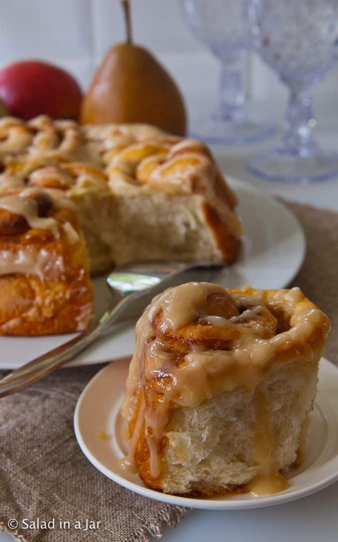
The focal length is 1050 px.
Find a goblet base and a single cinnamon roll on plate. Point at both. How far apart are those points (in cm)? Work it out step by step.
Goblet base: pixel (231, 131), depth ≈ 83.9 cm
Single cinnamon roll on plate: pixel (222, 388), depth ≈ 40.1 cm
Offset across the image ≈ 15.9 cm
Depth offset = 83.9 - 40.1 = 43.8 cm
Distance = √(offset across the image² + depth offset²) = √(15.9² + 43.8²) = 46.6 cm
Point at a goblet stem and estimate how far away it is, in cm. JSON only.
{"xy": [298, 126], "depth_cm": 75.7}
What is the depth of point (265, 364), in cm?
40.3
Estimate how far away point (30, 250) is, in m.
0.524
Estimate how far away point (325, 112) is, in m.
0.893
